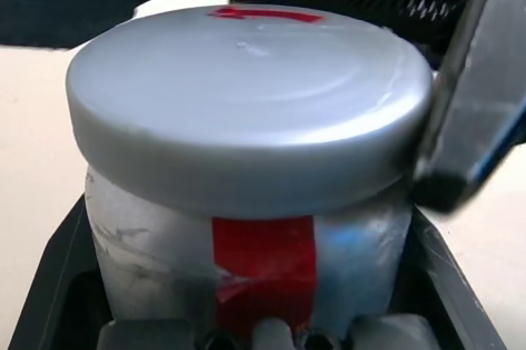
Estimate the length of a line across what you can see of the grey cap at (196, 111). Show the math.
Actual span ≈ 5.5 cm
Edge pixels: (70, 111), (426, 111)
Apparent span = 426 - 70 = 356 px
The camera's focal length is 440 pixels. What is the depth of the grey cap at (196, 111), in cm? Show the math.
Depth = focal length × actual span / apparent span = 440 × 5.5 / 356 = 6.8 cm
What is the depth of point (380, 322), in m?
0.061
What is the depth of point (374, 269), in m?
0.073
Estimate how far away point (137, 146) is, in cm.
6.2
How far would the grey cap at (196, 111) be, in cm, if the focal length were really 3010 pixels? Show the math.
Depth = focal length × actual span / apparent span = 3010 × 5.5 / 356 = 46.5 cm
